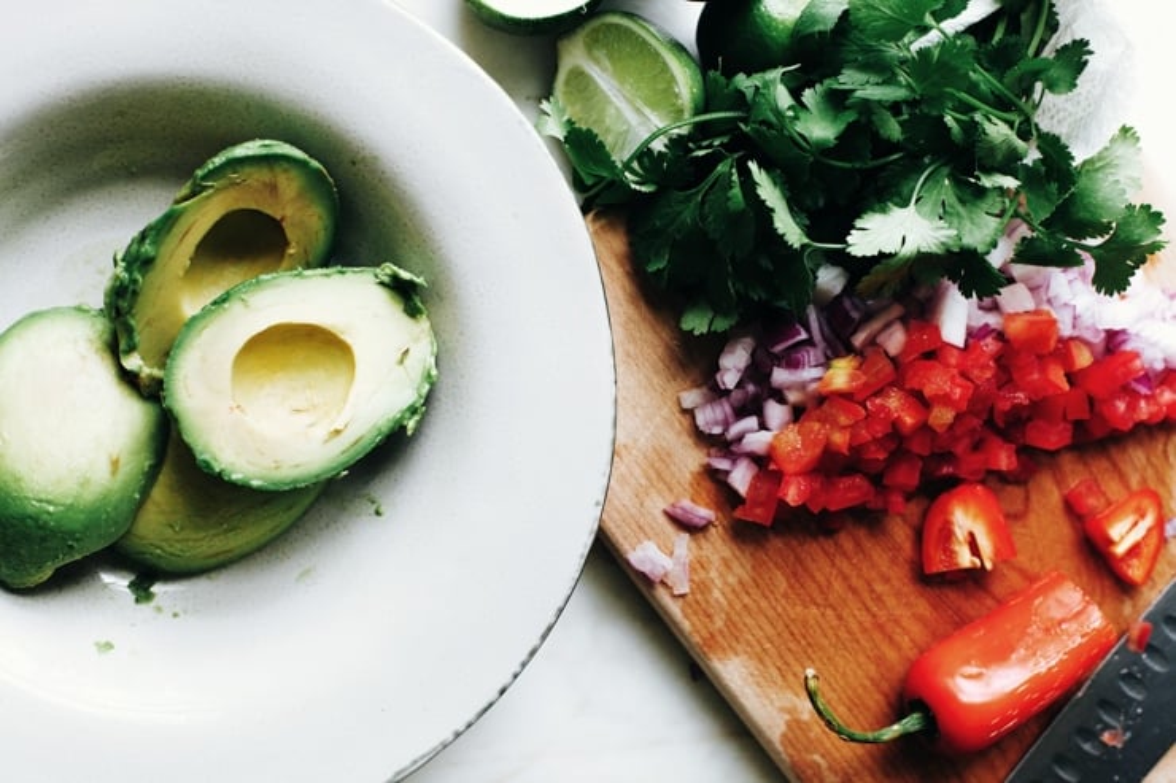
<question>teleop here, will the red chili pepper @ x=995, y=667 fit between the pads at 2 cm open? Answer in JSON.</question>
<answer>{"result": false}</answer>
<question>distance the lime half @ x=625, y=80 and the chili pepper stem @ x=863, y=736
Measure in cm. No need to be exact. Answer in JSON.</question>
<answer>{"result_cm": 24}</answer>
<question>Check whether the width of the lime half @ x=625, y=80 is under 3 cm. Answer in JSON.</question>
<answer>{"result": false}</answer>
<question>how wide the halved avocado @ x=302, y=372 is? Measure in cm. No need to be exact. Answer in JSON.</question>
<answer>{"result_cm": 7}</answer>
